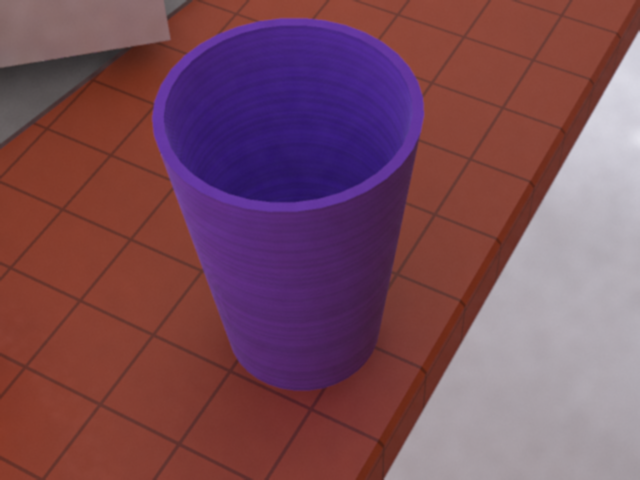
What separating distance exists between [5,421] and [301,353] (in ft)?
0.325

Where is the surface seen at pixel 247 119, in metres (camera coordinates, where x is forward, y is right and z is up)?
(0.352, -0.022, 0.036)

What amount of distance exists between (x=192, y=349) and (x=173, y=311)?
1.7 centimetres

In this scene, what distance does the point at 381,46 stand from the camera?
0.325 meters

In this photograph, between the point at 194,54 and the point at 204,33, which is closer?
the point at 194,54

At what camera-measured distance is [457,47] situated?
0.474 metres

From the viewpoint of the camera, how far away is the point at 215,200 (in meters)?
0.293

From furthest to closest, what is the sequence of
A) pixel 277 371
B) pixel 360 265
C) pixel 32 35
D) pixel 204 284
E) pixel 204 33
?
pixel 204 33
pixel 32 35
pixel 204 284
pixel 277 371
pixel 360 265

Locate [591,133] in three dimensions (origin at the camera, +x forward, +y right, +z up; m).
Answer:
(1.612, 0.374, 0.147)

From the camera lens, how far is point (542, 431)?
4.351ft

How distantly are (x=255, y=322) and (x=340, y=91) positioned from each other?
7.2cm

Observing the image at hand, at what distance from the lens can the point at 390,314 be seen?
39.3 centimetres

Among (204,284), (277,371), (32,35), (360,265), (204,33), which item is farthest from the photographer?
(204,33)

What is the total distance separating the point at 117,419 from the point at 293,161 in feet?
0.325

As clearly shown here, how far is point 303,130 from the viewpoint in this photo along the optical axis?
359mm

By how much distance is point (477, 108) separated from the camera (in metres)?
0.452

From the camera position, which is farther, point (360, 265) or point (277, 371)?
point (277, 371)

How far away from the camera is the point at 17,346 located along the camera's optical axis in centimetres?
39.0

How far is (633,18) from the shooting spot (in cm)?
48.8

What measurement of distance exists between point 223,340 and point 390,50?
11.9 centimetres

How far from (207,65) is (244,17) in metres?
0.166

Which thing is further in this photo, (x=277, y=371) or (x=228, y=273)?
(x=277, y=371)

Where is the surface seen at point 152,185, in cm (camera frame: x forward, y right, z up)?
(43.3, -6.2, 2.0)
